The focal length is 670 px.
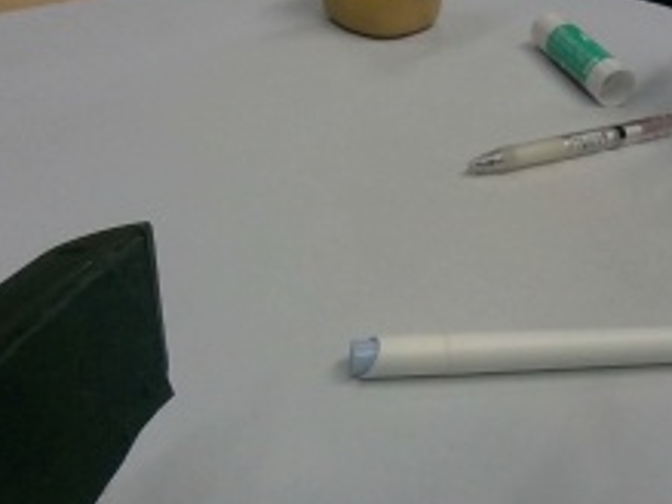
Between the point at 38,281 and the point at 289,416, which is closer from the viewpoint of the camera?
the point at 38,281

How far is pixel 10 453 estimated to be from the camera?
0.066m

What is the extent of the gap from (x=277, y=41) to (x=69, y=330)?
0.373 m

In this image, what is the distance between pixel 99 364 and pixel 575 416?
6.31 inches

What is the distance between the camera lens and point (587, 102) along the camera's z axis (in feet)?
1.244

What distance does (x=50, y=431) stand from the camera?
0.233 feet

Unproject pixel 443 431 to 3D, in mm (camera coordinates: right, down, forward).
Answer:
(32, 52, 193)

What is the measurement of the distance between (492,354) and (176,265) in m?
0.116

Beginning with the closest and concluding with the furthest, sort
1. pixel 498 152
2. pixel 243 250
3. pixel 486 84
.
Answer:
pixel 243 250, pixel 498 152, pixel 486 84

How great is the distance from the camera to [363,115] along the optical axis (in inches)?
13.74

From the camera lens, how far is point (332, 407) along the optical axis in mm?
199

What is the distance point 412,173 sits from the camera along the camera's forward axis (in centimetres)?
30.5

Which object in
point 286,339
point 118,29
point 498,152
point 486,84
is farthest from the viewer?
point 118,29

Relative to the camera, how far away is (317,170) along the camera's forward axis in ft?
0.992

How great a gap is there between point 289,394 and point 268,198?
0.342ft

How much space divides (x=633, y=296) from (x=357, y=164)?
13.5 cm

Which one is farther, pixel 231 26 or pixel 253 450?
pixel 231 26

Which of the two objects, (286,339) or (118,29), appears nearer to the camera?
(286,339)

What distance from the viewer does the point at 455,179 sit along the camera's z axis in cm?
30.3

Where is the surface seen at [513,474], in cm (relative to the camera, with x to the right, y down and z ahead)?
(5.0, 6.2, 18.2)

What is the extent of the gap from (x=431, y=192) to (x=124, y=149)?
5.38 inches

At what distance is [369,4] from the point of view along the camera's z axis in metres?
0.423

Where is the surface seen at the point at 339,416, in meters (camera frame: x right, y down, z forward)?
(0.002, 0.047, 0.197)
